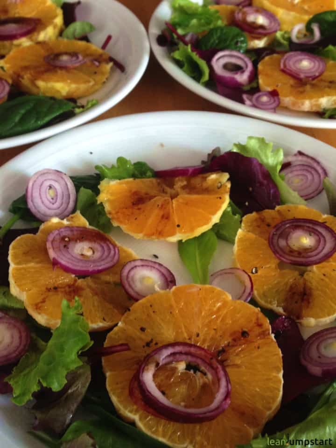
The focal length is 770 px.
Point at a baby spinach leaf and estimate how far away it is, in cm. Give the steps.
Position in the image: (198, 255)
Opposite edges: (195, 283), (202, 233)
Size in pixels = √((202 - 195)² + (283 - 233)²) = 50 px
Real size ≈ 2.7 cm
Depth = focal length × real size / size in pixels = 770 × 2.7 / 50 = 41.6 cm
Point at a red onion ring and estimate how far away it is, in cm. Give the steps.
Position in the image: (189, 358)
Opposite edges: (135, 374), (230, 392)
Size in pixels = √((230 - 135)² + (392 - 374)²) = 97 px
Real size ≈ 4.3 cm
Depth = focal length × real size / size in pixels = 770 × 4.3 / 97 = 34.1 cm
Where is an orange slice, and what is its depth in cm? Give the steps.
Position in the image: (166, 205)
Opposite edges: (98, 201), (227, 201)
Size in pixels = 227 - 98 = 129 px
Real size ≈ 7.2 cm
Depth = focal length × real size / size in pixels = 770 × 7.2 / 129 = 43.0 cm
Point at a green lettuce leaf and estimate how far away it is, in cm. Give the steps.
Position in the image: (52, 356)
Opposite edges: (14, 402), (82, 317)
Size in pixels = √((82 - 14)² + (402 - 317)²) = 109 px
Real size ≈ 4.7 cm
Depth = focal length × real size / size in pixels = 770 × 4.7 / 109 = 33.2 cm
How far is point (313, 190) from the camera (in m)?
0.452
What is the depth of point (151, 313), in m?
0.367
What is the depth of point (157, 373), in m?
0.348
